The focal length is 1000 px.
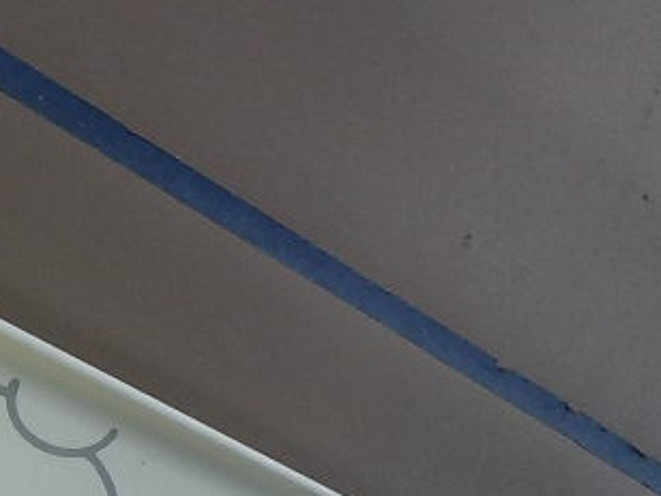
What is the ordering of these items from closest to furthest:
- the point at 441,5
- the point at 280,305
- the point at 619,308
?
the point at 280,305
the point at 441,5
the point at 619,308

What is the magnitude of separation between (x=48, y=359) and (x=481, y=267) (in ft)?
0.45

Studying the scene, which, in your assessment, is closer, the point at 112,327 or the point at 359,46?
the point at 112,327

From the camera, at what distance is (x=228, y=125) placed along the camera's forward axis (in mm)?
284

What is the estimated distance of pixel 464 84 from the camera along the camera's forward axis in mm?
316

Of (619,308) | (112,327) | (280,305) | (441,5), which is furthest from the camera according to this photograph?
(619,308)

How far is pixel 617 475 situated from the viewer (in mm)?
332

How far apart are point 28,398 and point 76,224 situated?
47 millimetres

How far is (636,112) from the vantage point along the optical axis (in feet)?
1.13

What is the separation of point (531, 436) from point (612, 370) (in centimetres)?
3.9

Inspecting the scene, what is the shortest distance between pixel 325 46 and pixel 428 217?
6.0 centimetres

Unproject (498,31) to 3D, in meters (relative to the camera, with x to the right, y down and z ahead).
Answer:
(0.053, -0.069, 0.323)

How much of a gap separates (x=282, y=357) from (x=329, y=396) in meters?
0.02

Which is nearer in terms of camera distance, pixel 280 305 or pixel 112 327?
pixel 112 327

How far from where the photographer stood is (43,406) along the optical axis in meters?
0.26

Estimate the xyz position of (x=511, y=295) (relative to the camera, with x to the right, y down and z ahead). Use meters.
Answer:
(0.058, 0.015, 0.319)

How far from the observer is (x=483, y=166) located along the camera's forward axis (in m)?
0.32

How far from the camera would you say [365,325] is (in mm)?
297

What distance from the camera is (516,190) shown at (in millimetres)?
322

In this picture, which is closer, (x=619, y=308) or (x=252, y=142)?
(x=252, y=142)

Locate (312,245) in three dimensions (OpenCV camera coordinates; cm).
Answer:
(-0.5, -0.1, 29.2)

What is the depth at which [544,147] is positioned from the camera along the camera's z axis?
32.7cm
